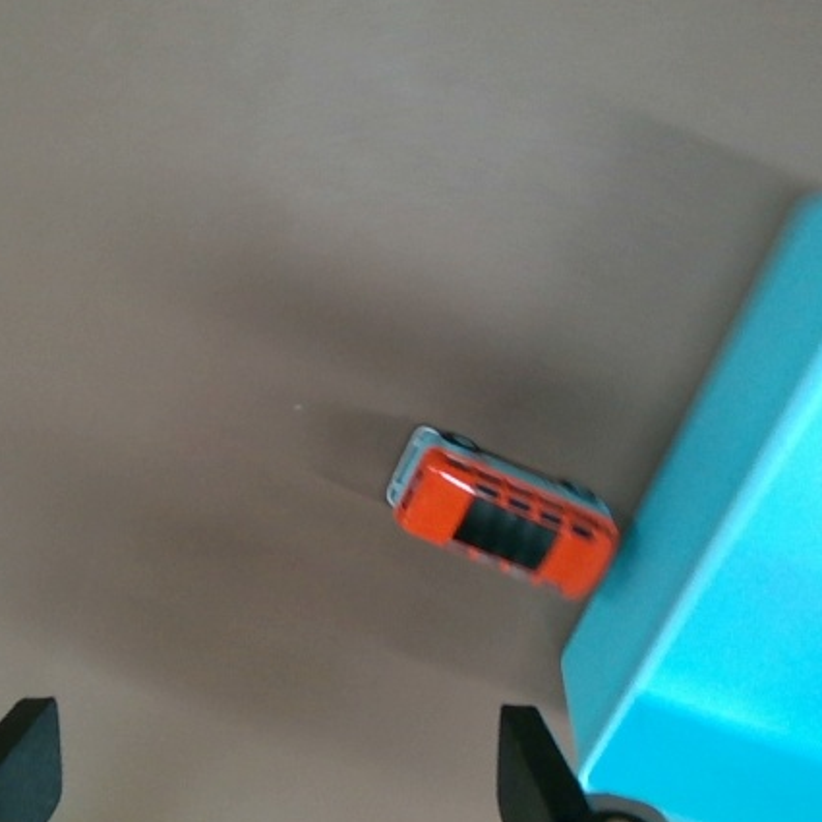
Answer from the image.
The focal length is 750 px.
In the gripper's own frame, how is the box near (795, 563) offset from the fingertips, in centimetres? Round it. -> Using the gripper's own axes, the move from the fingertips to the box near (795, 563) is 28 centimetres to the right, 4 centimetres down and 26 centimetres forward.
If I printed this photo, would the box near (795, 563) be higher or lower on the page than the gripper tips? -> The box near (795, 563) is higher in the photo.
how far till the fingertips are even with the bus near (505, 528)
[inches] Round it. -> 9 inches or so.
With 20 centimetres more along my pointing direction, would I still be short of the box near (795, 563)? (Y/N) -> Y
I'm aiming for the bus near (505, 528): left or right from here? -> Easy: right.
